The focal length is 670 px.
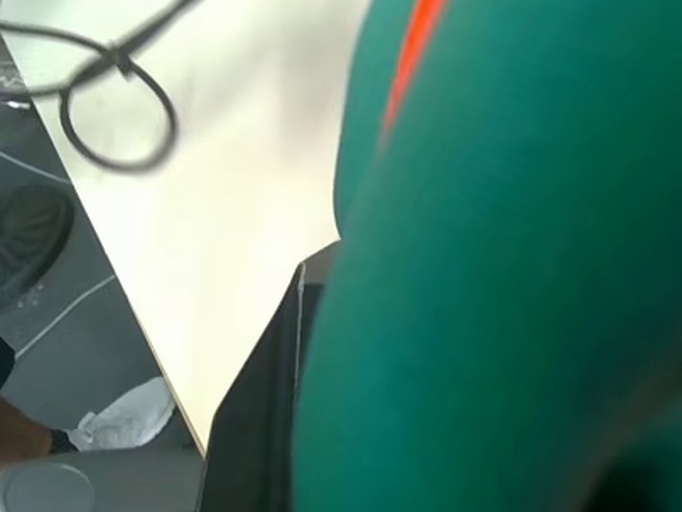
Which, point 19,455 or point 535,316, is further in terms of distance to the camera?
point 19,455

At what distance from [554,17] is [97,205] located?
0.374m

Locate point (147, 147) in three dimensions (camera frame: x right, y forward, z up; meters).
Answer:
(-0.118, 0.403, 0.066)

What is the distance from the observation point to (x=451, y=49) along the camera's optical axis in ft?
0.199

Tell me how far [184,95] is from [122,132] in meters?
0.046

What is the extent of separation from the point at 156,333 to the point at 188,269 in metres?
0.037

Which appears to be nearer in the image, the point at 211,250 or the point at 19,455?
the point at 211,250

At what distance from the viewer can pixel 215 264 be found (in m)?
0.336

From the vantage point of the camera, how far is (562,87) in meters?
0.054

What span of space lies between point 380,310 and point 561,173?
0.019 meters

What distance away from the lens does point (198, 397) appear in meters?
0.295

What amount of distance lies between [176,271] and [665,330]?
307 mm

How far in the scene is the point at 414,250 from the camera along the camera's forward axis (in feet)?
0.189

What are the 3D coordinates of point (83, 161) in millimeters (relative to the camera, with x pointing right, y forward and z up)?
(-163, 416, 60)

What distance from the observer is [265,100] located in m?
0.391

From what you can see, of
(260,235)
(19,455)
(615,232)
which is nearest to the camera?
(615,232)

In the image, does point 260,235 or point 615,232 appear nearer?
point 615,232

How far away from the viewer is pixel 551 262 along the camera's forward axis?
0.174 feet

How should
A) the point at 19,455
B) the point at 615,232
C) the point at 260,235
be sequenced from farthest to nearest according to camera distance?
the point at 19,455 > the point at 260,235 > the point at 615,232

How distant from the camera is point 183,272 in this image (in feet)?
1.117

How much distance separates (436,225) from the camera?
57 mm

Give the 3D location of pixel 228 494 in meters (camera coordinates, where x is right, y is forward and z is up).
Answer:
(-0.011, 0.064, -0.022)
